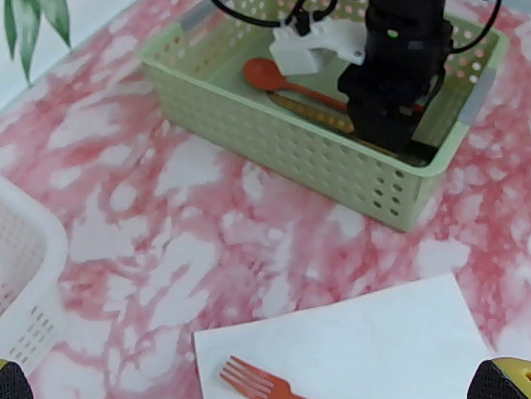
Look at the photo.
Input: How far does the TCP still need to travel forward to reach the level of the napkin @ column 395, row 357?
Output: Estimated 151mm.
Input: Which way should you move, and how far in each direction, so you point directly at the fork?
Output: The move is 19mm right and 203mm down.
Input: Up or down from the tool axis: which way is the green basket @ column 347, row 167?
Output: It's down in the gripper's frame.
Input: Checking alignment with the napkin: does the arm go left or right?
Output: Right, as far as I can tell.
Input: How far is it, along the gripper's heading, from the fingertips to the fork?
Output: The fork is 147mm ahead.
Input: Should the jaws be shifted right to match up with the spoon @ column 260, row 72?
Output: yes
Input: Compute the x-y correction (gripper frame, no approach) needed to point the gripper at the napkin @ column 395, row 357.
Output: You'd move 114mm right and 190mm down.
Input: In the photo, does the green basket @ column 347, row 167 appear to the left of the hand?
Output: no
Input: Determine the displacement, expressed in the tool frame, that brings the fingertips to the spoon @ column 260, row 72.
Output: Move the gripper 39mm right, 88mm down and 436mm forward.
